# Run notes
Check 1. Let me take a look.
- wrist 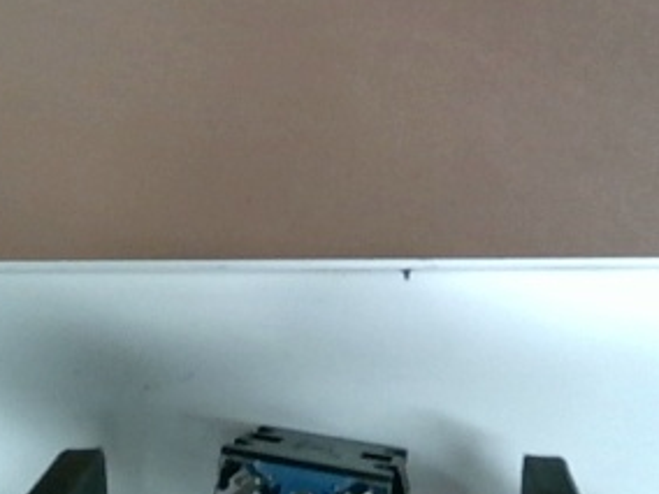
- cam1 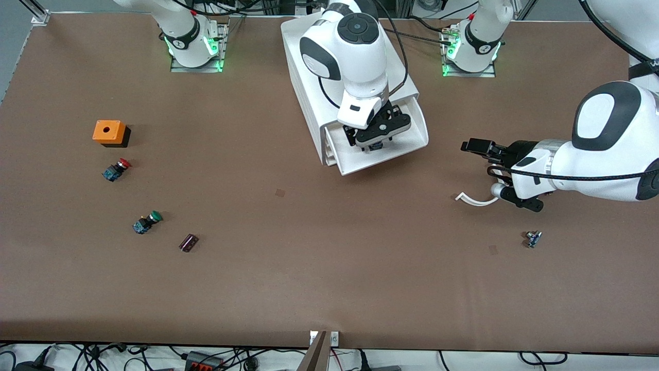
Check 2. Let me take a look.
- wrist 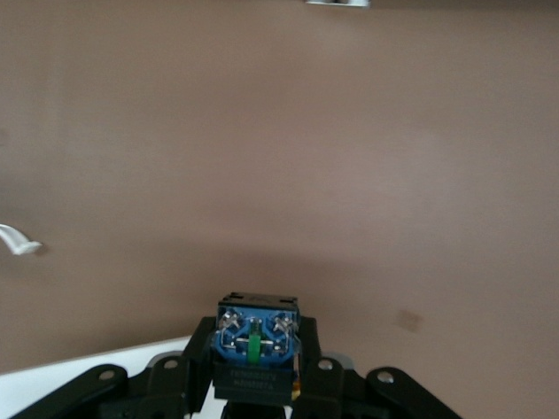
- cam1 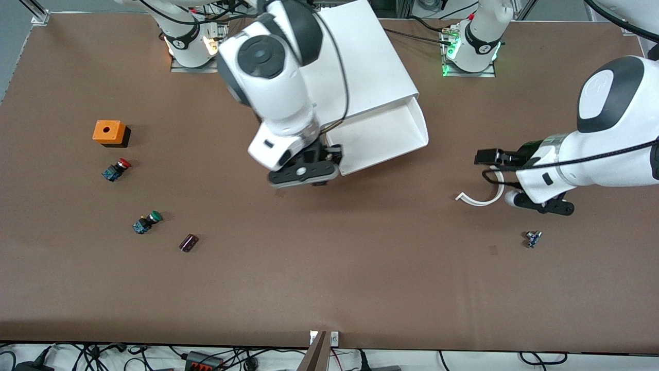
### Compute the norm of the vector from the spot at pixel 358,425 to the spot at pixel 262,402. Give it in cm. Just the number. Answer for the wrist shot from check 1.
2.1

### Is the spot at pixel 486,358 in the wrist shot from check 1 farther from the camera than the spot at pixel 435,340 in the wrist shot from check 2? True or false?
False

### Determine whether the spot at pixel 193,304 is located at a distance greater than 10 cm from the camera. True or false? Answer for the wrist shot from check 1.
True

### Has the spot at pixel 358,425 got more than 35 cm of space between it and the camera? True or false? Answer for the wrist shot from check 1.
False

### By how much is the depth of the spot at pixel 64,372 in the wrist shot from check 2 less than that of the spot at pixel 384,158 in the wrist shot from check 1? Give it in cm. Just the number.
10.6

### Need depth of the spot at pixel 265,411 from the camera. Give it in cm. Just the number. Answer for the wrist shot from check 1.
19.9

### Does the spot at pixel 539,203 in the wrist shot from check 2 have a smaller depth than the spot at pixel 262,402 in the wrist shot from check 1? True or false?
False

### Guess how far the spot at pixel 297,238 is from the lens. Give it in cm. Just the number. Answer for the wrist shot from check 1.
41.5

